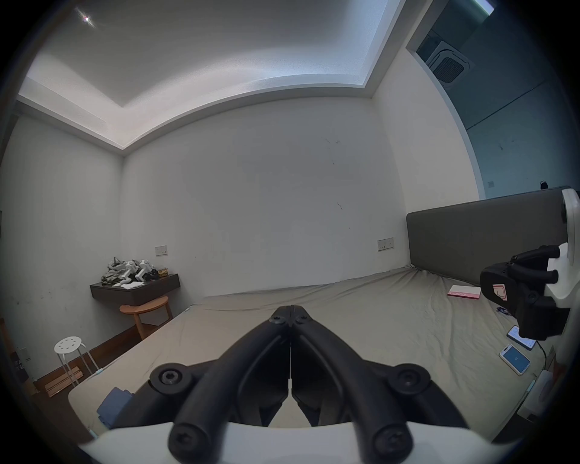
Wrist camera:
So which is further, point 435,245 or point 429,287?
point 435,245
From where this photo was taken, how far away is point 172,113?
about 1.3 metres
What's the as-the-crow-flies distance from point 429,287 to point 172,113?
about 2.9 metres
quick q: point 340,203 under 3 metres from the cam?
yes
